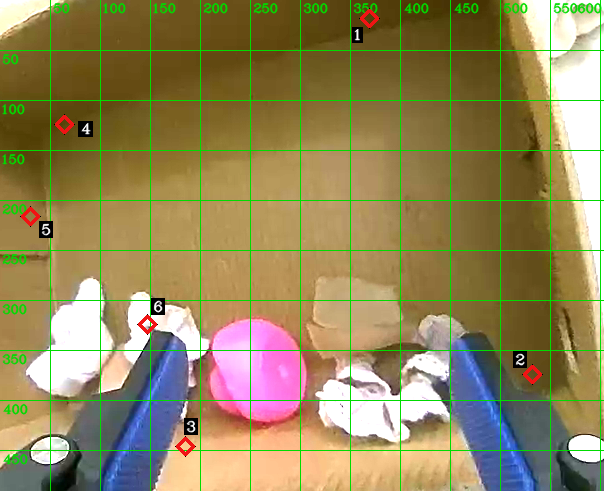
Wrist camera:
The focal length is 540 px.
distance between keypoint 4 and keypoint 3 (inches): 8.1
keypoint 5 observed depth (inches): 11.9
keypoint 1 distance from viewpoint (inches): 9.1
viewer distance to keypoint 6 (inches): 10.3
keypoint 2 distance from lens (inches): 8.2
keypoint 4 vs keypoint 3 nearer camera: keypoint 3
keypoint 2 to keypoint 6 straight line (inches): 7.1
